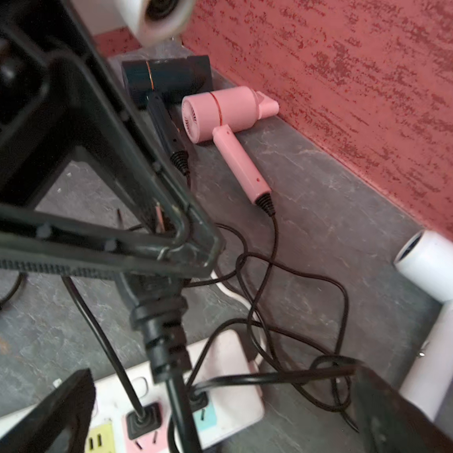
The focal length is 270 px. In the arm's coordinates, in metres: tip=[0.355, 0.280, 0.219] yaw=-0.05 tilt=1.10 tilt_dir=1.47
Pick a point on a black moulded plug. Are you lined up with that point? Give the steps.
Black moulded plug: pixel (160, 331)
Going straight down, the gripper lands at: (205, 421)
Gap right in the picture: about -0.020 m
Gap up in the picture: about 0.008 m
Picture right, in the arm's axes = (cos(yaw), sin(yaw)) = (cos(-0.05), sin(-0.05)) = (0.999, -0.050)
Picture up, in the arm's axes = (-sin(yaw), cos(yaw)) = (0.050, 0.999)
Move = gap right * picture right + gap up * picture up = -0.020 * (0.999, -0.050) + 0.008 * (0.050, 0.999) = (-0.020, 0.009) m
New position = tip + move = (0.355, 0.280) + (-0.020, 0.009) = (0.335, 0.289) m
Distance to move = sqrt((-0.020)^2 + 0.009^2) = 0.022 m
Lined up (within 0.02 m)? 0.022 >= 0.02, so no
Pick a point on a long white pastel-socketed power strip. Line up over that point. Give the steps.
Long white pastel-socketed power strip: pixel (237, 408)
Going straight down, the gripper lands at: (205, 421)
Gap right in the picture: about 0.029 m
Gap up in the picture: about 0.009 m
Picture right, in the arm's axes = (cos(yaw), sin(yaw)) = (cos(-0.05), sin(-0.05)) = (0.999, -0.050)
Picture up, in the arm's axes = (-sin(yaw), cos(yaw)) = (0.050, 0.999)
Move = gap right * picture right + gap up * picture up = 0.029 * (0.999, -0.050) + 0.009 * (0.050, 0.999) = (0.029, 0.008) m
New position = tip + move = (0.355, 0.280) + (0.029, 0.008) = (0.384, 0.288) m
Distance to move = sqrt(0.029^2 + 0.008^2) = 0.030 m
Already lined up (within 0.02 m)? 0.030 >= 0.02, so no
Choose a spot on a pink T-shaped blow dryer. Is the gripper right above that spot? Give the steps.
Pink T-shaped blow dryer: pixel (227, 109)
Going straight down, the gripper lands at: (205, 421)
Gap right in the picture: about 0.013 m
Gap up in the picture: about 0.379 m
Picture right, in the arm's axes = (cos(yaw), sin(yaw)) = (cos(-0.05), sin(-0.05)) = (0.999, -0.050)
Picture up, in the arm's axes = (-sin(yaw), cos(yaw)) = (0.050, 0.999)
Move = gap right * picture right + gap up * picture up = 0.013 * (0.999, -0.050) + 0.379 * (0.050, 0.999) = (0.032, 0.378) m
New position = tip + move = (0.355, 0.280) + (0.032, 0.378) = (0.387, 0.658) m
Distance to move = sqrt(0.032^2 + 0.378^2) = 0.379 m
Lined up (within 0.02 m)? 0.379 >= 0.02, so no
